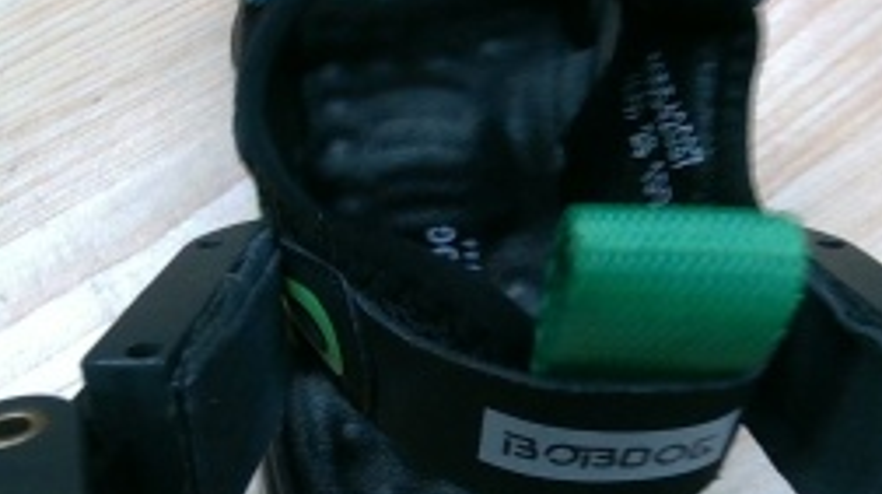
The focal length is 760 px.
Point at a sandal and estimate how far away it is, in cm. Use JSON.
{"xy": [498, 36], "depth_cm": 11.2}
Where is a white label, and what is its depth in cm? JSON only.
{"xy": [537, 450], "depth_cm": 7.9}
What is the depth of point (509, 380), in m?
0.075
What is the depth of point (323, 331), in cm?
9.2
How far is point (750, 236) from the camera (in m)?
0.074
